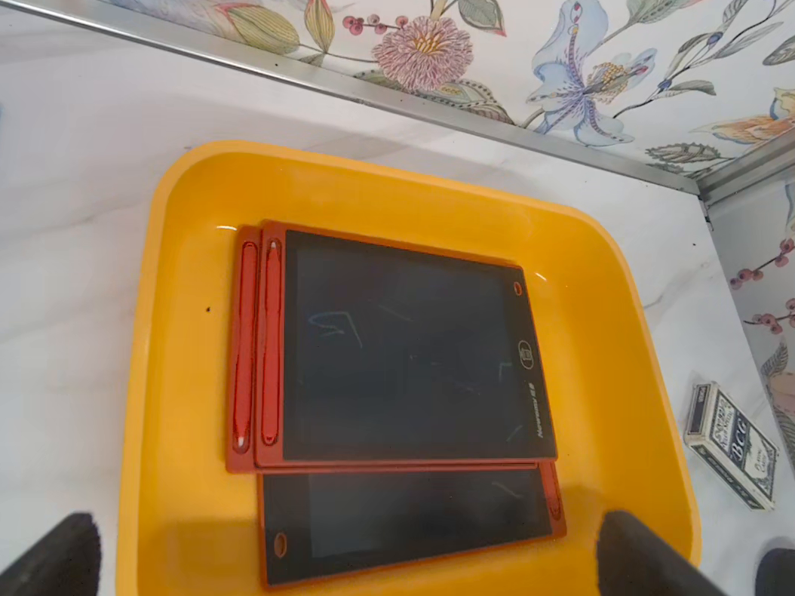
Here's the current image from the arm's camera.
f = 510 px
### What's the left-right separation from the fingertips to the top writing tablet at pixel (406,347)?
0.037 m right.

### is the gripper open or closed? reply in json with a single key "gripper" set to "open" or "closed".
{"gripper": "open"}

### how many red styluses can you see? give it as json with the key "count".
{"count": 3}

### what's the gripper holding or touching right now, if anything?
it isn't holding or touching anything.

